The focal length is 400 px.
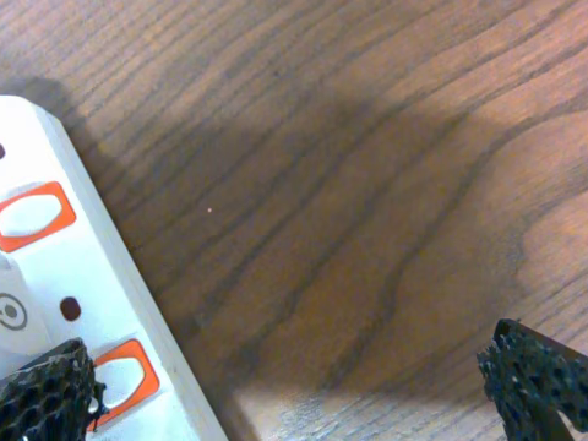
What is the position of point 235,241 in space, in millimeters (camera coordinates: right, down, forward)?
(-19, 7, 129)

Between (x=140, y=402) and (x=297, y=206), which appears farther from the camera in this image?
(x=297, y=206)

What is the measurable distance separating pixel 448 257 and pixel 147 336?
0.300ft

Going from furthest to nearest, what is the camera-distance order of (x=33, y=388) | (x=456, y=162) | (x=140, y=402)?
(x=456, y=162) > (x=140, y=402) > (x=33, y=388)

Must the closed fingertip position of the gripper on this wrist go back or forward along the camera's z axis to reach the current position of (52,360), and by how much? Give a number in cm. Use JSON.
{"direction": "back", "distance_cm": 1.7}

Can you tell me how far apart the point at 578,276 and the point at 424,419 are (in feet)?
0.200

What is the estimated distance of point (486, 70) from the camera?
5.13 inches

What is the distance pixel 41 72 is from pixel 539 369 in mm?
182

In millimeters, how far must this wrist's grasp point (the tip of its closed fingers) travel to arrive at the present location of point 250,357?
31

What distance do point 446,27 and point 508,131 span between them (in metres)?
0.041

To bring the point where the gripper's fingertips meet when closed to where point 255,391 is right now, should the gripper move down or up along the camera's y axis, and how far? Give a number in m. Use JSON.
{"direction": "down", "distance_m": 0.018}

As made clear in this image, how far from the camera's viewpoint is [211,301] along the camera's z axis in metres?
0.127

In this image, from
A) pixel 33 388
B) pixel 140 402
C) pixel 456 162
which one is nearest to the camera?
pixel 33 388

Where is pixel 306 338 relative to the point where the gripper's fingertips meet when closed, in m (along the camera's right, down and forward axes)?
(0.008, 0.002, 0.028)

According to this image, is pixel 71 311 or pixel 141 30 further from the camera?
pixel 141 30

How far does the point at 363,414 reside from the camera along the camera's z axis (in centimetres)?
11.8

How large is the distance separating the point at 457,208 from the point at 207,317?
8.5 cm

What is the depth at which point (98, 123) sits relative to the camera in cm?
14.1

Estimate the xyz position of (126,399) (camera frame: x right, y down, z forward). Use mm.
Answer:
(-45, 48, 104)

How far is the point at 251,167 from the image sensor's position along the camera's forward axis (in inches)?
5.23

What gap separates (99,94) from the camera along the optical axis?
143 mm

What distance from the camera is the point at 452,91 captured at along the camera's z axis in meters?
0.130

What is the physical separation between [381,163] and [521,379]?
0.232 feet

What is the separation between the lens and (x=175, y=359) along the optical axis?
0.117 m

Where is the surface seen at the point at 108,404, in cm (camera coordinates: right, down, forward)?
(-5.0, 4.9, 10.4)

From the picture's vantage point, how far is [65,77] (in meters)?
0.146

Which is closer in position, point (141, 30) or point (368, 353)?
point (368, 353)
